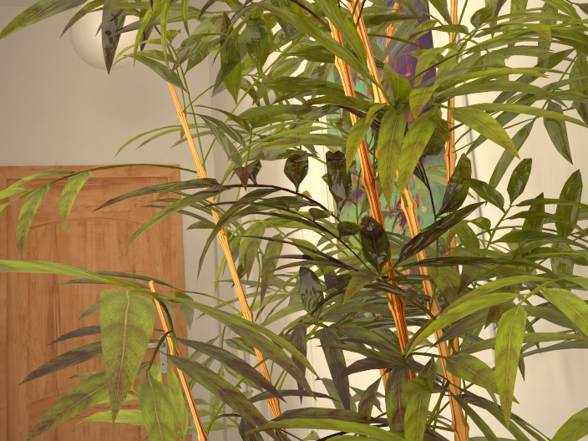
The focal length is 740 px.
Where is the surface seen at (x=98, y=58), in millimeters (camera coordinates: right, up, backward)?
(-714, 595, -2669)

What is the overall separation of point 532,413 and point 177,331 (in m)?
2.76

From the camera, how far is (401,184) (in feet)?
1.41

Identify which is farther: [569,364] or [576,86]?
[569,364]

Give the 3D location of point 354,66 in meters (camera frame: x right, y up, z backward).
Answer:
(0.04, 0.10, -0.47)

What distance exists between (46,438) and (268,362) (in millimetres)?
1288

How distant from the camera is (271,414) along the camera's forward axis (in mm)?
2936

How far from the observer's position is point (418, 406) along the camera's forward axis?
0.46 metres

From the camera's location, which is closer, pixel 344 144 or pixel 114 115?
pixel 344 144

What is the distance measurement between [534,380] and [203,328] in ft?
9.09

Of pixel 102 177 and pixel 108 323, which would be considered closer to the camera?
pixel 108 323

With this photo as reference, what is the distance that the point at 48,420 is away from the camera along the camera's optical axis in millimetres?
421

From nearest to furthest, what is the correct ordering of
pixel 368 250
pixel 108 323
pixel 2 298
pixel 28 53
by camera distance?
pixel 108 323 → pixel 368 250 → pixel 2 298 → pixel 28 53

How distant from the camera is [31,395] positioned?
352 centimetres

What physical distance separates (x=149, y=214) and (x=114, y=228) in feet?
0.63

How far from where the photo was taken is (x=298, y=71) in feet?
7.55

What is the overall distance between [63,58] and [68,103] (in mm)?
249

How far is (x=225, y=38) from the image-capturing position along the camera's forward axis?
2.12 feet

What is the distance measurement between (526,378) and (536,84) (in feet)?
1.45

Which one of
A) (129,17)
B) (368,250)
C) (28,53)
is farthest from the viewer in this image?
(28,53)

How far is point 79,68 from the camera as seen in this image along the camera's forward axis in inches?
151

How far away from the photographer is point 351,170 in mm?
724

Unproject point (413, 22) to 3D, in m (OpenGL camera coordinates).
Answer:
(0.14, 0.23, -0.84)
